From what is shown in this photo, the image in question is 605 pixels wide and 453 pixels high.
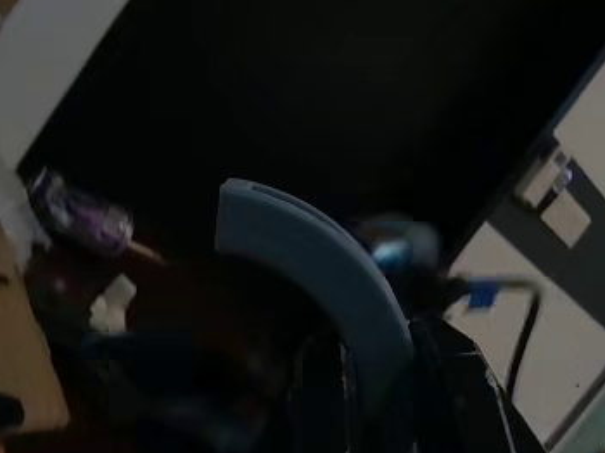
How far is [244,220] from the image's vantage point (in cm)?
9.9

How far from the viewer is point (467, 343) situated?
95 mm

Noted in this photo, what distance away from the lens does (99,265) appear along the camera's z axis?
27.97 inches

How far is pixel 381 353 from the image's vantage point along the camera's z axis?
97mm

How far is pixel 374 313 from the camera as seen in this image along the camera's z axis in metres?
0.096

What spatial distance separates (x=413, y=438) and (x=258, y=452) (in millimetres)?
27

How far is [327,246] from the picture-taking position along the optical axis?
0.096 meters

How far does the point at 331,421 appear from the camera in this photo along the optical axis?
0.080m

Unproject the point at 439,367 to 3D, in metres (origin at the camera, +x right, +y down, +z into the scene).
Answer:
(0.018, 0.018, 0.089)

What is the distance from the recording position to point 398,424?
9.9 centimetres

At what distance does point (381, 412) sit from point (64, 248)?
2.040ft

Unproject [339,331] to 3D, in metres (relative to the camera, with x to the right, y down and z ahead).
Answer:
(0.005, 0.015, 0.097)

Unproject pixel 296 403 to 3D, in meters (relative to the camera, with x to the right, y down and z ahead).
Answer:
(-0.001, 0.022, 0.085)

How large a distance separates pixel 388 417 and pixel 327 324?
0.016 meters

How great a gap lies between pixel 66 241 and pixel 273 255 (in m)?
0.619

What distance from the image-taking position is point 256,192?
99 mm
